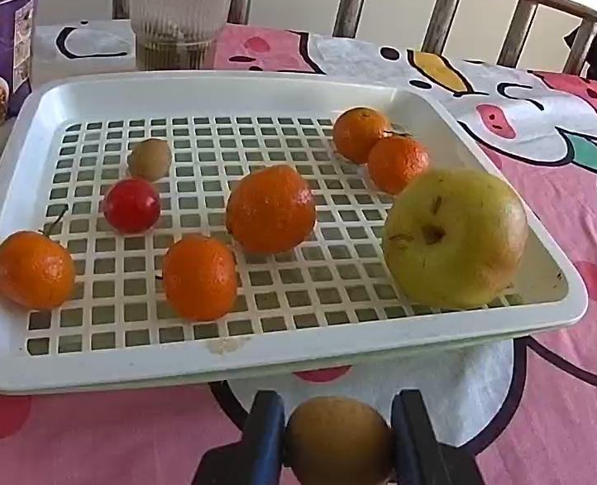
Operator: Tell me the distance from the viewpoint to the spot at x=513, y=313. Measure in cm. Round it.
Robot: Around 23cm.
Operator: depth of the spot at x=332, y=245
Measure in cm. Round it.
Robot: Around 28cm.
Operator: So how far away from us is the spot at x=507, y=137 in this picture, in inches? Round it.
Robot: Around 18in.
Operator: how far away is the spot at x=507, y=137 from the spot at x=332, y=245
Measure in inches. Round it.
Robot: Around 11in.
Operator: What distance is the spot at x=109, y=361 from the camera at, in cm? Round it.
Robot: Around 18cm.
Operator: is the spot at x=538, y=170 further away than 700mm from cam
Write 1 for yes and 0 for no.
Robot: 0
